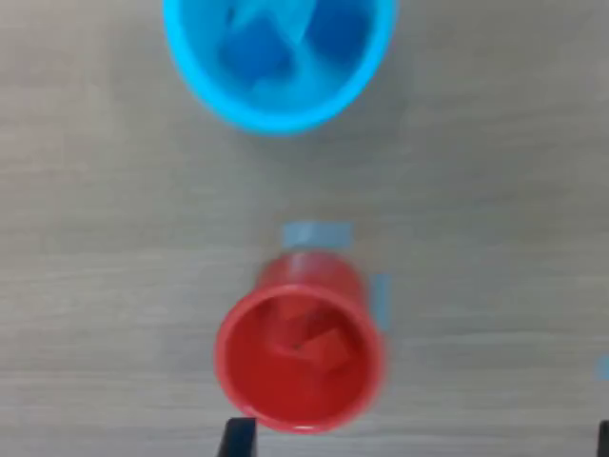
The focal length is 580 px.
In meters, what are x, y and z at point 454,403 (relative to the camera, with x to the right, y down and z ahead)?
(0.105, 0.120, 0.408)

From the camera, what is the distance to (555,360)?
38.9 centimetres

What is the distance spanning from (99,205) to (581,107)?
293 mm

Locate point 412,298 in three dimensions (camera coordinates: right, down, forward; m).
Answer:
(0.071, 0.045, 0.380)

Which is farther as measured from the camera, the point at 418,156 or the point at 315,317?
the point at 315,317

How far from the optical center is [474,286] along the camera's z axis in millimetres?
373

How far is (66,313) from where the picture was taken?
0.41 metres

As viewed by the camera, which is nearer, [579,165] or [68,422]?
[579,165]

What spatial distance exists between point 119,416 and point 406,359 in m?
0.22

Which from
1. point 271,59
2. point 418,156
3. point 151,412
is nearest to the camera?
point 271,59

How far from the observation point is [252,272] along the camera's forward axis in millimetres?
383

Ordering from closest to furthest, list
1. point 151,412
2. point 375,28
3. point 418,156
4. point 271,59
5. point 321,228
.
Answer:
1. point 375,28
2. point 271,59
3. point 418,156
4. point 321,228
5. point 151,412

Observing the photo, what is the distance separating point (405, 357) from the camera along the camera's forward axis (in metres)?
0.40

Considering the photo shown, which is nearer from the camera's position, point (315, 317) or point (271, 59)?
point (271, 59)

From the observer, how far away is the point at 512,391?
0.40 m

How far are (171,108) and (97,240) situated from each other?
10.4 cm

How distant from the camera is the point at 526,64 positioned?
32.0 centimetres

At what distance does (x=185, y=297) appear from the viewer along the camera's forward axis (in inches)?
15.50

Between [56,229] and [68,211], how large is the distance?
16 millimetres

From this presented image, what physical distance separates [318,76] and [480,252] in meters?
0.15

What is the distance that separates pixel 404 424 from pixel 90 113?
296mm

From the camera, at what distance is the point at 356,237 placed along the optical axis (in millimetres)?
367

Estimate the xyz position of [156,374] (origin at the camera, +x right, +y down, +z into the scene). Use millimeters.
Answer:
(-105, 103, 419)
